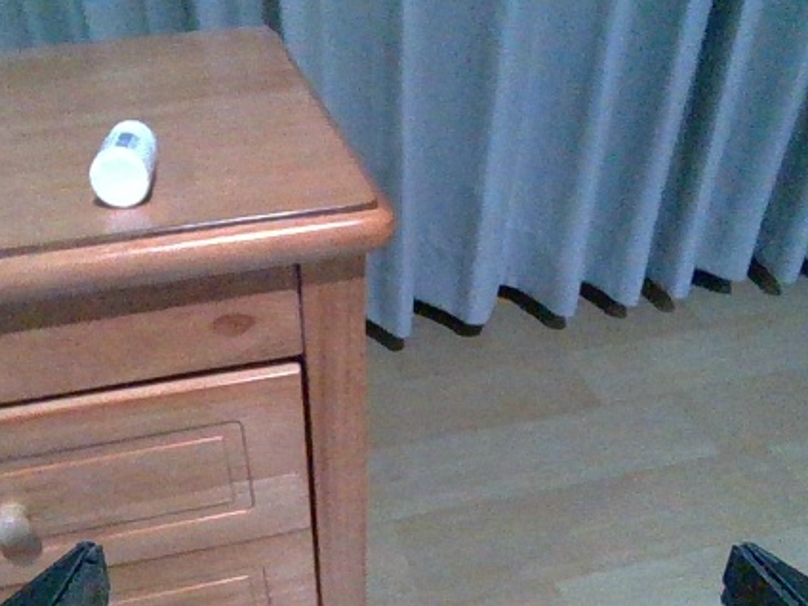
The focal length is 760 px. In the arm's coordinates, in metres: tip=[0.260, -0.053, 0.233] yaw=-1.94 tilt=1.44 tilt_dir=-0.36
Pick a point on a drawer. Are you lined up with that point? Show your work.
Drawer: at (6, 488)
Spot straight below the gripper: below the image
Offset right in the image ≈ -0.229 m
Offset up in the image ≈ 0.263 m
Image right, in the arm's axes = (cos(yaw), sin(yaw)) = (cos(-1.94), sin(-1.94)) = (-0.361, -0.933)
Image up, in the arm's axes = (-sin(yaw), cos(yaw)) = (0.933, -0.361)
Move = offset right · image right + offset up · image up = -0.229 · (-0.361, -0.933) + 0.263 · (0.933, -0.361) = (0.328, 0.119) m
New position = tip + move = (0.260, -0.053) + (0.328, 0.119) = (0.588, 0.066) m
Distance to move = √(0.328² + 0.119²) = 0.349 m
Lined up (within 0.02 m)? 0.349 ≥ 0.02, so no
